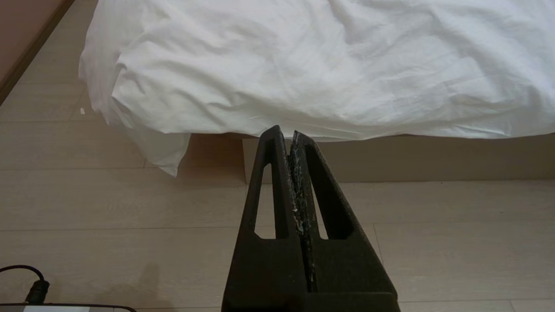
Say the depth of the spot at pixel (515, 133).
About 56.5 cm
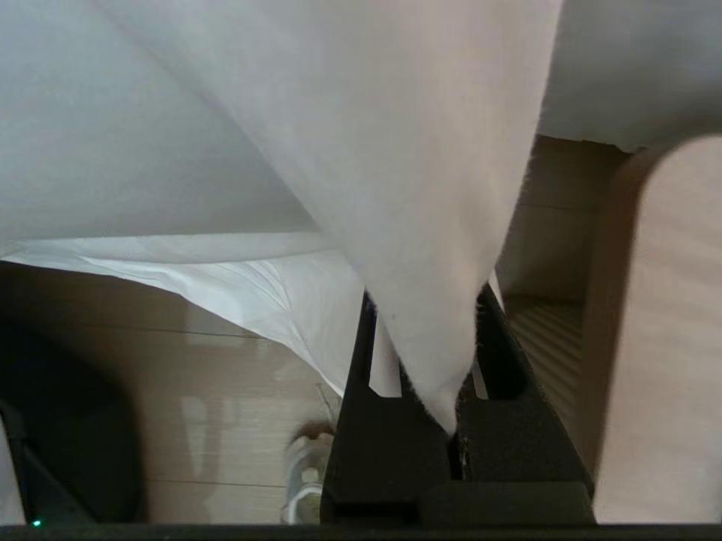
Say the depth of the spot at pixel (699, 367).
About 13.2 cm
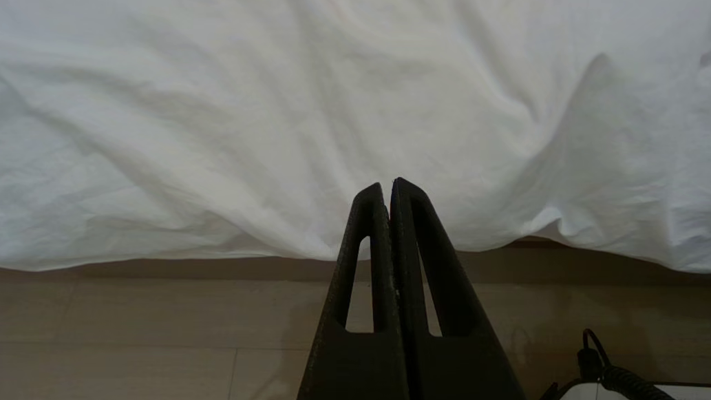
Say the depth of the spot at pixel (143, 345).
About 77.5 cm
